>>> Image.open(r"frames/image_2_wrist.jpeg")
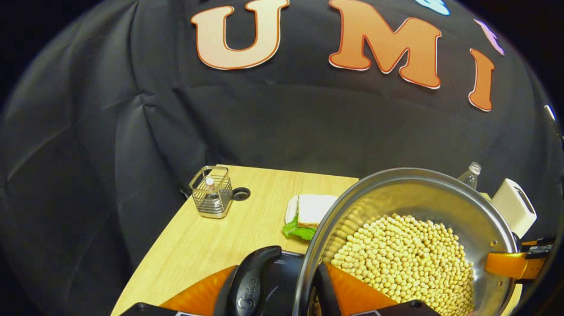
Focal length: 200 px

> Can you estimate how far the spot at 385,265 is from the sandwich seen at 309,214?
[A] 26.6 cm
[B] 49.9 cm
A
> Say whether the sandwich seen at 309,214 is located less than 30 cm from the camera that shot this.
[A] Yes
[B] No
B
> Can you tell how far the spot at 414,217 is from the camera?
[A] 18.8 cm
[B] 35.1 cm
A
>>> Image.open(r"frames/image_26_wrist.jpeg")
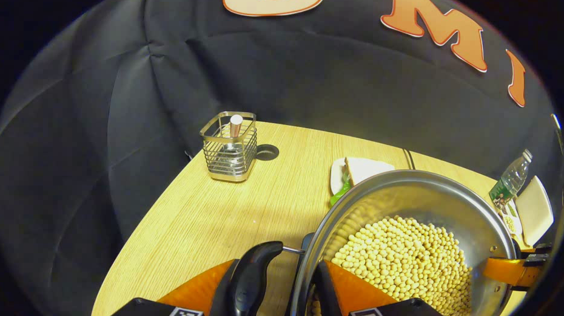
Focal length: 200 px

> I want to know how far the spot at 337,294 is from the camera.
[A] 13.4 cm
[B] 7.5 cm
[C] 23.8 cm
B
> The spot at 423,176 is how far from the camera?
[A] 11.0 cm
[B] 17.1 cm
B
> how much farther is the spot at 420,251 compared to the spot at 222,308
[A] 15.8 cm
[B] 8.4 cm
B
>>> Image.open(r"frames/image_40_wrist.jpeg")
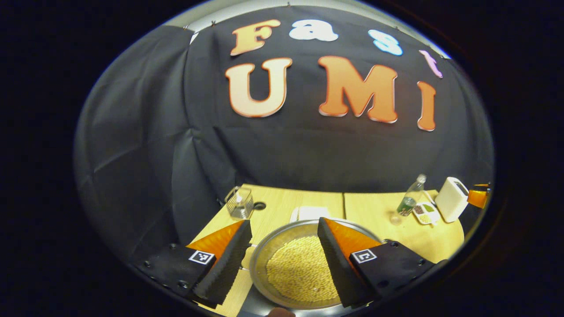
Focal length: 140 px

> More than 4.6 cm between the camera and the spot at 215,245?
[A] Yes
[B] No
A
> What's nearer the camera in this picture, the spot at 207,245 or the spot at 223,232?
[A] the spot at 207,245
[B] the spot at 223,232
A
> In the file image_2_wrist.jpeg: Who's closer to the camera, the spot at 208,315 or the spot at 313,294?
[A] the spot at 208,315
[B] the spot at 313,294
A
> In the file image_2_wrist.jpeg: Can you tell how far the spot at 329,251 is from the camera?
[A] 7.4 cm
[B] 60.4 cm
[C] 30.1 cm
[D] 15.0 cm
D
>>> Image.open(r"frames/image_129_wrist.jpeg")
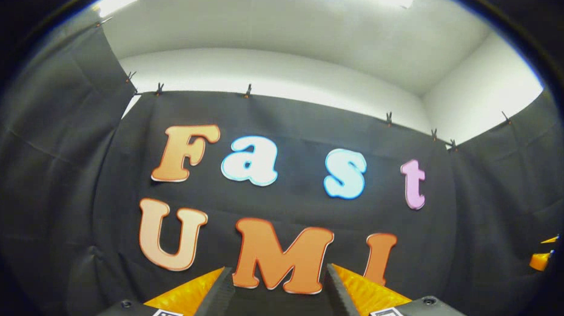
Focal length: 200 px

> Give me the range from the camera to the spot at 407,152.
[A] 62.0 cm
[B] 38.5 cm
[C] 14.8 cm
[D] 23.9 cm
A
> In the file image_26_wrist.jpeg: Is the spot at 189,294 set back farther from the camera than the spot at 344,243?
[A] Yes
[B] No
B
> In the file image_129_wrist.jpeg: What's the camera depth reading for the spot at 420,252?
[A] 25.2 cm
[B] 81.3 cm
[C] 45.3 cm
C
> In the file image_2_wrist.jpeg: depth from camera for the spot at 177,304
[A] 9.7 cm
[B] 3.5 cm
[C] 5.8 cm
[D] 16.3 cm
C
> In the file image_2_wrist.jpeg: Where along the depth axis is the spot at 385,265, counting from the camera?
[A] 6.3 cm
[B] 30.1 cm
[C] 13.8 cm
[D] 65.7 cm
C
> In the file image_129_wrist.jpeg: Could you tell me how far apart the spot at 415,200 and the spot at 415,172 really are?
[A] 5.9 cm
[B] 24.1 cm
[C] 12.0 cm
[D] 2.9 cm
C
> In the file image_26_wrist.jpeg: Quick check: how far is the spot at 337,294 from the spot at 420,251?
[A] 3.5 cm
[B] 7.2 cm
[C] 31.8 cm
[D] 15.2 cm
D
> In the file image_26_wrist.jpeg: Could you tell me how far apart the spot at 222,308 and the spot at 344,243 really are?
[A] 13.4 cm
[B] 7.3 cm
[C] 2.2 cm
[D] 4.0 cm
A
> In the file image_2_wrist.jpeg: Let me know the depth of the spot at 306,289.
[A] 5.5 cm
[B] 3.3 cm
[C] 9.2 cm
C
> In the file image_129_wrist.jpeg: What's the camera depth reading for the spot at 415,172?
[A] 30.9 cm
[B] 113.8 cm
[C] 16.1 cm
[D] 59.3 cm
D
